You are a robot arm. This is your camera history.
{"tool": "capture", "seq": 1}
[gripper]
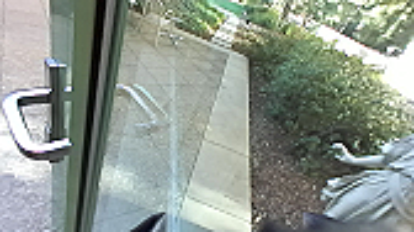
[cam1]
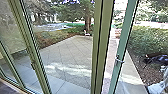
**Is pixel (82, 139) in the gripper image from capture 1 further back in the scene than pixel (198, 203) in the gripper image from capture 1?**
No.

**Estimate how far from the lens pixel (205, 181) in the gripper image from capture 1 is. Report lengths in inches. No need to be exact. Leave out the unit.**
54

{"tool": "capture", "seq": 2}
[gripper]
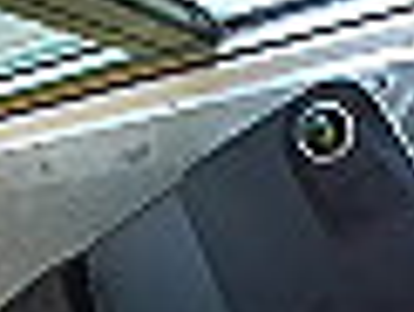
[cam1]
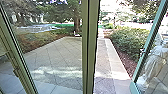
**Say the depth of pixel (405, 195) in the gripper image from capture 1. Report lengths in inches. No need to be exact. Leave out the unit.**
35

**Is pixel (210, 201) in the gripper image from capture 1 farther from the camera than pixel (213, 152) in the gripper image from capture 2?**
Yes.

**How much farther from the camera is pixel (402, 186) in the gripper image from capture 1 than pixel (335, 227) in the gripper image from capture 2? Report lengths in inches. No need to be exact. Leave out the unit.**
14

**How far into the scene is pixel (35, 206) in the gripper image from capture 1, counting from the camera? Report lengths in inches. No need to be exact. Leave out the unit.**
47

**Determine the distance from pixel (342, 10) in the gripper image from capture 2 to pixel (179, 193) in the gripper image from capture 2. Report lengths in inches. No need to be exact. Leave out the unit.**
14

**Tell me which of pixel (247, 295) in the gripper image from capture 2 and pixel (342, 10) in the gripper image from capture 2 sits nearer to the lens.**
pixel (247, 295) in the gripper image from capture 2

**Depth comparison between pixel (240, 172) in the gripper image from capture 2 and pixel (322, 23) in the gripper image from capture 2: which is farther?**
pixel (322, 23) in the gripper image from capture 2

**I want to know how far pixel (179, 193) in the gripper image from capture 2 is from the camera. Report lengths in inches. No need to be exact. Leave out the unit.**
25

